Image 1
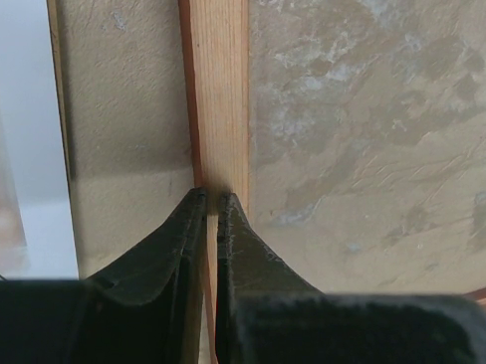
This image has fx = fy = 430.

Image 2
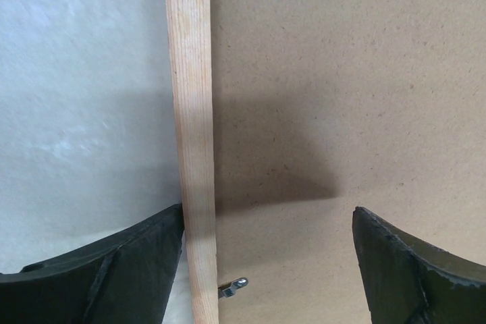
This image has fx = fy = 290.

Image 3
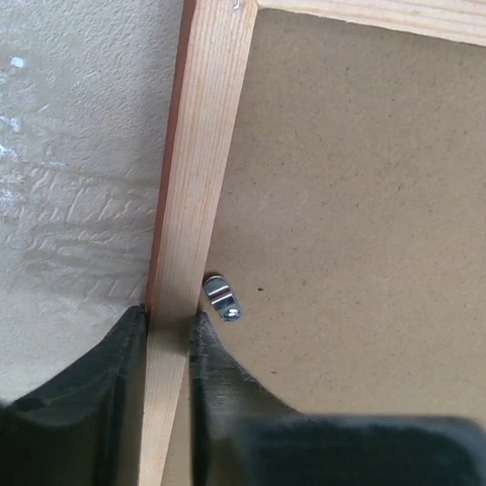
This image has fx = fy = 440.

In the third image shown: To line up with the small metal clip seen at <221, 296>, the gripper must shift right.
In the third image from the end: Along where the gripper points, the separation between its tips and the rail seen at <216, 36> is 0.020 m.
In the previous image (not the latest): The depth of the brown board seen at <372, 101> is 0.143 m.
